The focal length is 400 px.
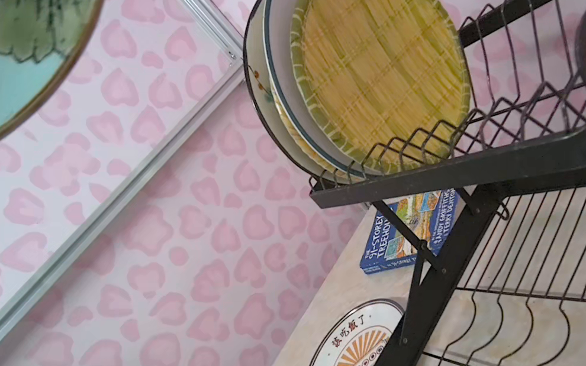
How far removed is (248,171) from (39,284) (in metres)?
0.41

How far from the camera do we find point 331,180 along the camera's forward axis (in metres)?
0.37

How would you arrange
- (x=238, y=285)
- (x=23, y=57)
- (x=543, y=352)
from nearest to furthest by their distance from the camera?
1. (x=23, y=57)
2. (x=543, y=352)
3. (x=238, y=285)

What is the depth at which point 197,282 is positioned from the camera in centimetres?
79.9

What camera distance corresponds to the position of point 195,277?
799 mm

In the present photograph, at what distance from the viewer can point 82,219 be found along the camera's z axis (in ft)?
2.43

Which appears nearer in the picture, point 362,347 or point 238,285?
point 362,347

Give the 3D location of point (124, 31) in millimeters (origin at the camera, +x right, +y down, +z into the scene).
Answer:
(-302, -253, 823)

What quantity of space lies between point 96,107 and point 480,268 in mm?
693

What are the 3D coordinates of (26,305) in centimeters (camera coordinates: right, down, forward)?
(-40.6, 18.3, 65.3)

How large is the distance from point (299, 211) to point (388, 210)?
0.49 metres

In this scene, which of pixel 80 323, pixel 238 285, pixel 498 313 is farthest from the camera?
pixel 238 285

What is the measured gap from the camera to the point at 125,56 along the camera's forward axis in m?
0.81

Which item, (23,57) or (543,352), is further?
(543,352)

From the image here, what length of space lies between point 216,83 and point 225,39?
9.4 cm

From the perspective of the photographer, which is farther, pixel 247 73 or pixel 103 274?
pixel 103 274

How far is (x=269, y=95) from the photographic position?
14.36 inches

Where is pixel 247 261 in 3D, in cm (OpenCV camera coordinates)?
(-9.3, 15.9, 84.6)

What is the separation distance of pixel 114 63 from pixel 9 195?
0.908 feet

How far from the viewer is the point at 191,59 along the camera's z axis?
86.6 centimetres

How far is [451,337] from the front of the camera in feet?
1.41

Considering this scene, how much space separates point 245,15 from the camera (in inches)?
32.95

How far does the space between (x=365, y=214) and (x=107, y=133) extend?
566mm
